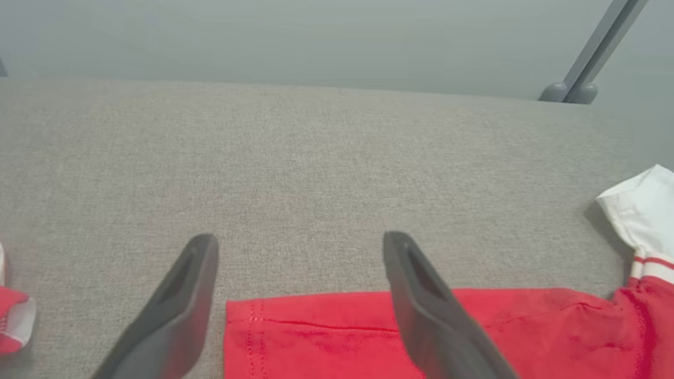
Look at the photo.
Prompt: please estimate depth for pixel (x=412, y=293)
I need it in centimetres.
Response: 8.6cm.

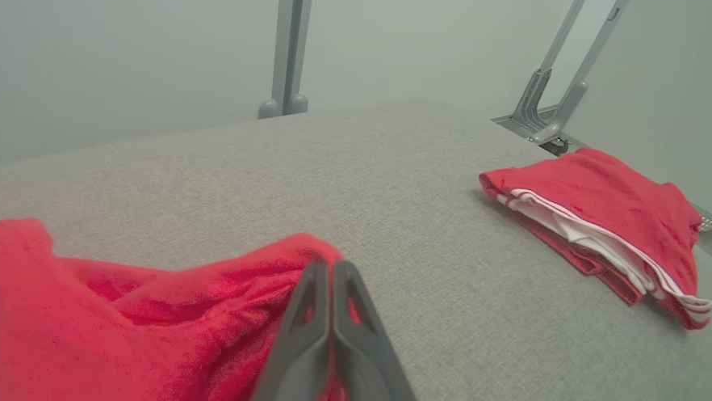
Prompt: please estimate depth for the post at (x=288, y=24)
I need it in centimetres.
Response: 72.2cm.

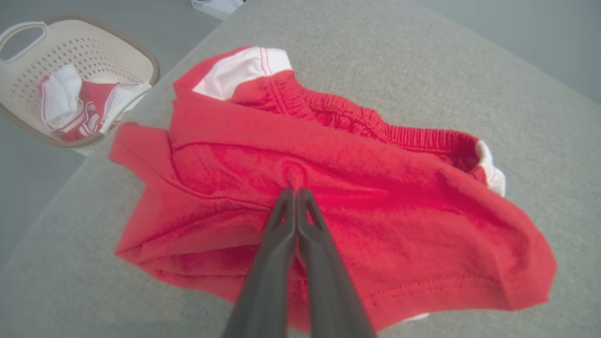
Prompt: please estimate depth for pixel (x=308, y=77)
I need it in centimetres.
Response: 17.5cm.

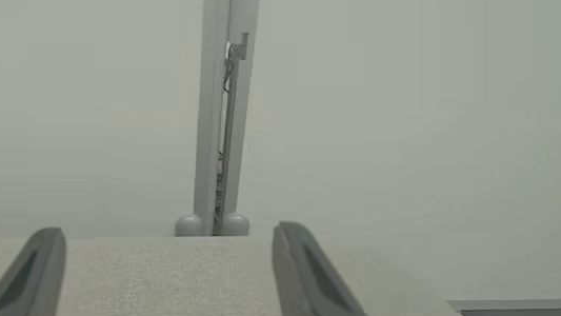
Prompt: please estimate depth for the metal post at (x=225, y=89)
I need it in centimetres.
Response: 71.6cm.

